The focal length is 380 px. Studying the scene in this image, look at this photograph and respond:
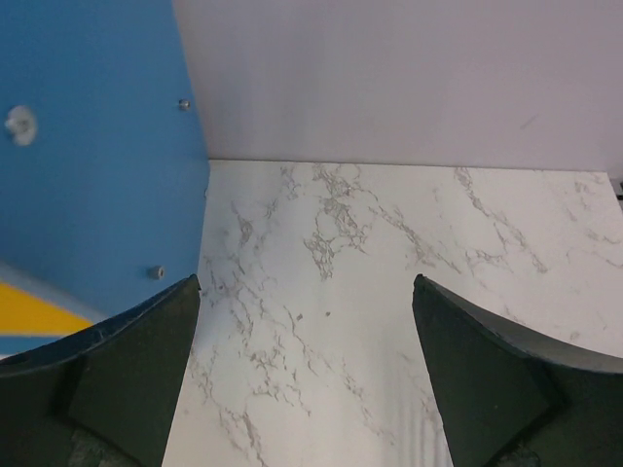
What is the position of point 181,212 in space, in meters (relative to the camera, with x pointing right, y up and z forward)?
(-0.102, 0.017, 0.301)

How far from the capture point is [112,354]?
85mm

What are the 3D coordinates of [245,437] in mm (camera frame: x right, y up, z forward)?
(-53, -170, 316)

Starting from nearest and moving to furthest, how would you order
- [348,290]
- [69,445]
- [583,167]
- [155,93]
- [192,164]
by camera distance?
[69,445] → [155,93] → [192,164] → [348,290] → [583,167]

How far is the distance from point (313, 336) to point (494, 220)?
0.244 meters

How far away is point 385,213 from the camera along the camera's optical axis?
416mm

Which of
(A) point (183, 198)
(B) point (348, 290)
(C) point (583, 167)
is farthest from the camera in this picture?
(C) point (583, 167)

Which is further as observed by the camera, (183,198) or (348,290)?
(348,290)

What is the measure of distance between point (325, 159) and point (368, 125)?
6.8 cm

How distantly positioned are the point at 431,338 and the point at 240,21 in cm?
25.7

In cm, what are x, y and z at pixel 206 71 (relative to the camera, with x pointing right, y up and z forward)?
(-8.5, 13.5, 31.5)

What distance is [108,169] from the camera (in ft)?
0.572

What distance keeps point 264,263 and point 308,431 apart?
157 millimetres

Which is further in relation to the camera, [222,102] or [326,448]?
[222,102]

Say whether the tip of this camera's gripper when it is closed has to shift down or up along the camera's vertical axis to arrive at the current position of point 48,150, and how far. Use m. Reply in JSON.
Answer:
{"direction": "up", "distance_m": 0.050}

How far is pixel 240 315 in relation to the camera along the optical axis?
1.168ft

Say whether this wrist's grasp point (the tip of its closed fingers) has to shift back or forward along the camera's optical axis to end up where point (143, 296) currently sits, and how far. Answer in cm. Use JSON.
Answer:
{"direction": "forward", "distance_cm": 7.3}

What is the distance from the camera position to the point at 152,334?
0.106 meters

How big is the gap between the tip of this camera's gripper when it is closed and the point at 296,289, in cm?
22.5

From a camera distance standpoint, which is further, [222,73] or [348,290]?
[348,290]

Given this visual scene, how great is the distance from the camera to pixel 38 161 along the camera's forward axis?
0.410 ft

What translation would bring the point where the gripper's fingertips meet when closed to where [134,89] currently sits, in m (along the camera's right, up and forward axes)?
(-0.090, 0.097, 0.050)

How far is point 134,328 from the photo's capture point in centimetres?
9.6

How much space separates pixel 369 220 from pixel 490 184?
160mm

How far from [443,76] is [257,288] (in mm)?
255

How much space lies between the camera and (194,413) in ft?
1.046

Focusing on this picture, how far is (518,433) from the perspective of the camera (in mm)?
75
